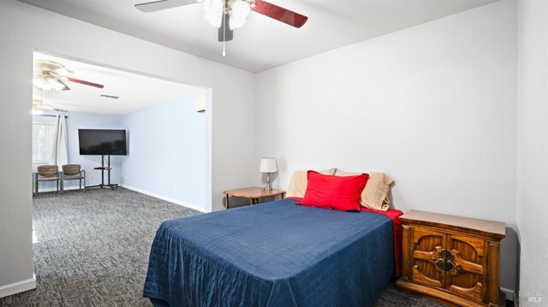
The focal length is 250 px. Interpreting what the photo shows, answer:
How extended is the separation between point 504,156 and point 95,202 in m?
7.51

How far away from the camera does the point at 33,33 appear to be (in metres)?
2.26

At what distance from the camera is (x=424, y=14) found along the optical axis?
242cm

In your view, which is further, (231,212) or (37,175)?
(37,175)

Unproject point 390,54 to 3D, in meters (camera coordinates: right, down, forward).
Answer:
(1.31, -1.11, 2.80)

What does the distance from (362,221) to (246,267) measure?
49.4 inches

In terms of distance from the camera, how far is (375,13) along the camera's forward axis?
239 centimetres

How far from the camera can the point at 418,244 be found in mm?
2146

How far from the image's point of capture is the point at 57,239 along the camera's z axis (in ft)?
11.4

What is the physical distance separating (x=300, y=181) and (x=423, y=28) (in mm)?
2175

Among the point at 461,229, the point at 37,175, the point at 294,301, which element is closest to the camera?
the point at 294,301

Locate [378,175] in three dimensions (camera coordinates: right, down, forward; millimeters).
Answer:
(1153, 245, 2754)

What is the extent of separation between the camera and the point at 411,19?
2.50 m

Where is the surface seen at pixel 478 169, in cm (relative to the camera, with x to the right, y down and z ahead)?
(185, 15, 227)

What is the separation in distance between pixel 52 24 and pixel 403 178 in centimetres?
380

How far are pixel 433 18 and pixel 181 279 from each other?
127 inches

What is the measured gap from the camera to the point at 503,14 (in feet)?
7.08

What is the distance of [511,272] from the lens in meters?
2.09

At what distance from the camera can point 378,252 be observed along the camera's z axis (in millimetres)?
2012

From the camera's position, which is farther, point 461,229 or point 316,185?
point 316,185

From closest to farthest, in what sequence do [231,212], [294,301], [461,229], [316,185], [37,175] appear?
[294,301], [461,229], [231,212], [316,185], [37,175]

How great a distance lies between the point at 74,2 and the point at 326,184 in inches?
116
